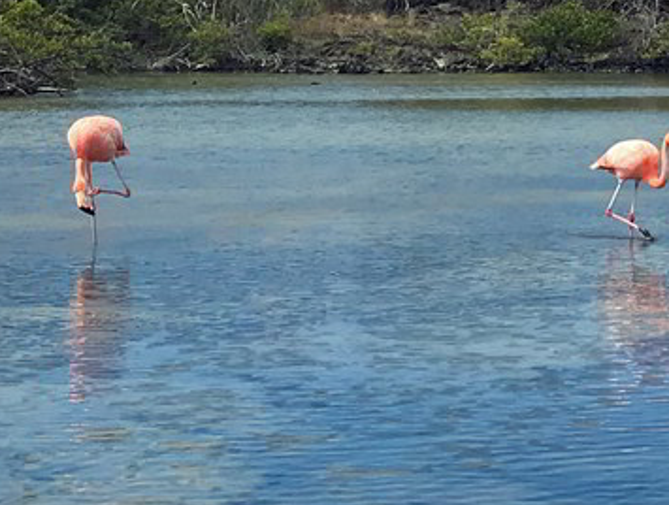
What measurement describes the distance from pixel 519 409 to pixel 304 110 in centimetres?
3161

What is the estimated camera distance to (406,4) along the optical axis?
76.6m

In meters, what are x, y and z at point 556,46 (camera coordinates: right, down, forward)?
(7.60, -7.05, 65.75)

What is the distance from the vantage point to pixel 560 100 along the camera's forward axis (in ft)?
148

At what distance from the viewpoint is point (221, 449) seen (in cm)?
907

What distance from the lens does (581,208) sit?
20.5 meters

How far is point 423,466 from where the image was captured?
8.70m

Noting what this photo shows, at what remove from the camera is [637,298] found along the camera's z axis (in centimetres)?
1390

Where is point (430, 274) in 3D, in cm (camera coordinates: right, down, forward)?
(76, 17, 1528)

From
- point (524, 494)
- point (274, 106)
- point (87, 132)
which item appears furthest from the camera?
point (274, 106)

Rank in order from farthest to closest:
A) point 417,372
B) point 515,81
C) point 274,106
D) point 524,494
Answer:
point 515,81 > point 274,106 > point 417,372 > point 524,494

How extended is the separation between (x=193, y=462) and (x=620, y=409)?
2350mm

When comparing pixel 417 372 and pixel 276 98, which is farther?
pixel 276 98

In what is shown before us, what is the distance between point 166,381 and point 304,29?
60.2 m

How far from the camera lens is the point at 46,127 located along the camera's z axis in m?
34.8

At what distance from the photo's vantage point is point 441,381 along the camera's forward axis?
10711 millimetres

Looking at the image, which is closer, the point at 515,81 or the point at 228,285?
the point at 228,285

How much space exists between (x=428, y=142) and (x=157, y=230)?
13.2 m

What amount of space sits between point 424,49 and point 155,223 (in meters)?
48.1

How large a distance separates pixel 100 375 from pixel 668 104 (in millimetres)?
34065

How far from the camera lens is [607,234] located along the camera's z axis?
58.9 ft

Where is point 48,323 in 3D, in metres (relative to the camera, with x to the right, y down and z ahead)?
(-1.88, 0.46, 12.87)

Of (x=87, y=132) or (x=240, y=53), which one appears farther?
(x=240, y=53)
